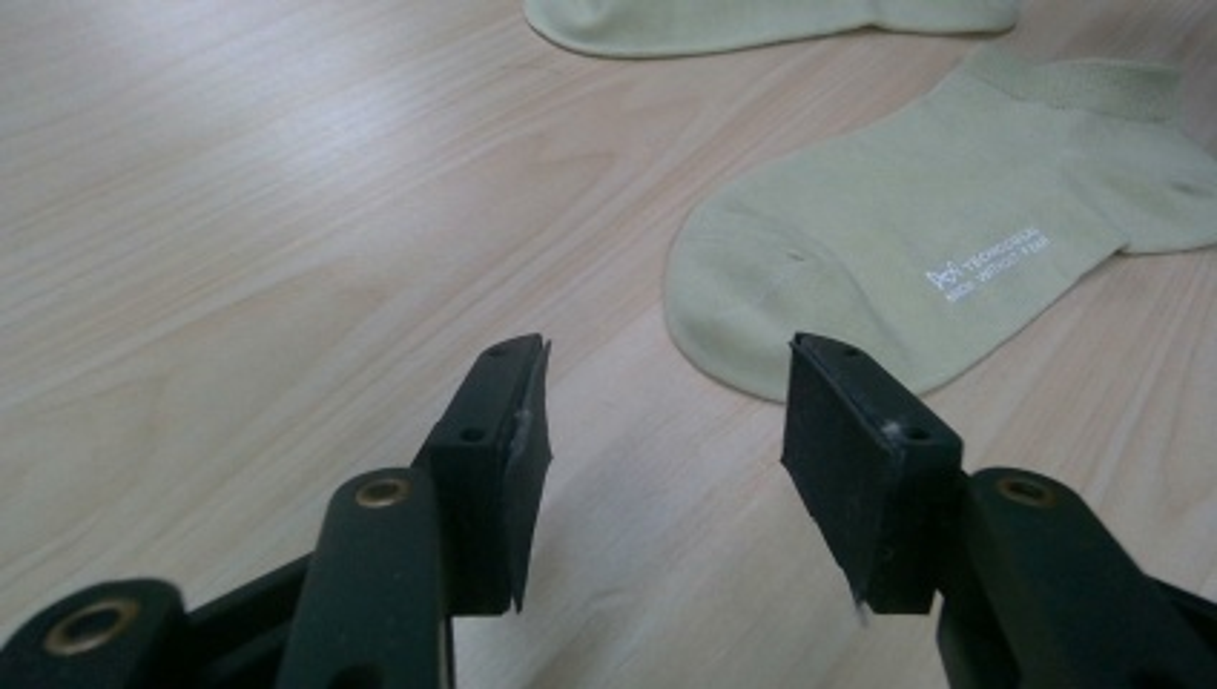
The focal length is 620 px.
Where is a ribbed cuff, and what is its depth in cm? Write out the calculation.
Pixel: (1126, 90)
Opposite edges: (962, 70), (1179, 96)
Size in pixels = sqrt((1179 - 962)**2 + (96 - 70)**2) = 219 px
Physical size ~ 7.7 cm
Depth = focal length * physical size / size in pixels = 620 * 7.7 / 219 = 21.8 cm
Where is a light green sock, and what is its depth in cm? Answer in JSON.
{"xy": [896, 242], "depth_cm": 17.7}
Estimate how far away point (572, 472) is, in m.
0.138
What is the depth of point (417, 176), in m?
0.183
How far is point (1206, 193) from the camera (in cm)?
19.4
